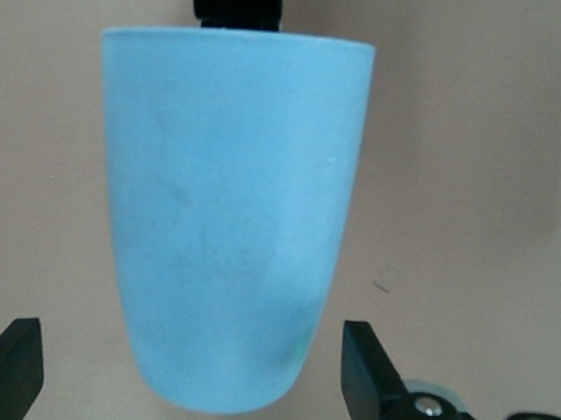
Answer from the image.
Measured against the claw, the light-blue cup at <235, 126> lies right.
